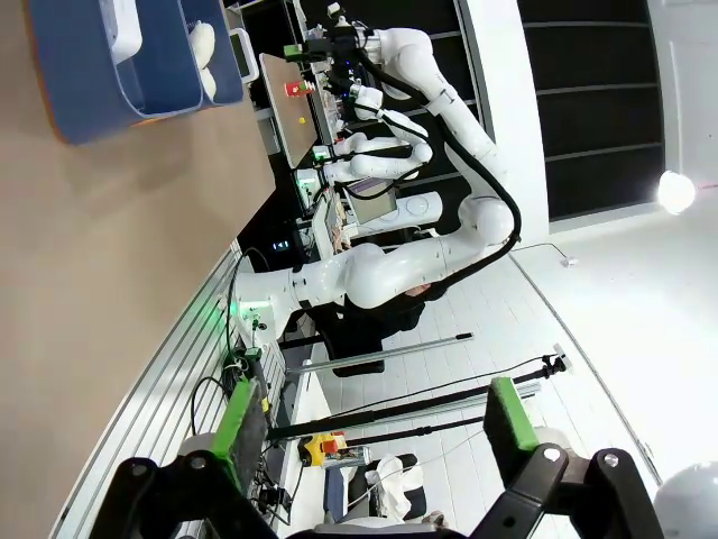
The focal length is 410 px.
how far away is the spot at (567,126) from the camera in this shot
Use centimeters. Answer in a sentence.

In camera coordinates, the spot at (567,126) has a depth of 384.0 centimeters.

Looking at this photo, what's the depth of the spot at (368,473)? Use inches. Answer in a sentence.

The z-distance from the camera to the spot at (368,473) is 75.2 inches.

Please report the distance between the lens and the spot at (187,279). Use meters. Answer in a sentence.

Seen from the camera, the spot at (187,279) lies at a depth of 0.530 meters.

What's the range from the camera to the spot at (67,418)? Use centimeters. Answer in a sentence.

The distance from the camera to the spot at (67,418) is 26.3 centimeters.

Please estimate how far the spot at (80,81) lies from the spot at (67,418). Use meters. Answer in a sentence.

distance from the spot at (80,81) to the spot at (67,418) is roughly 0.294 meters

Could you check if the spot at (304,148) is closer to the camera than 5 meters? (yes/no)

yes

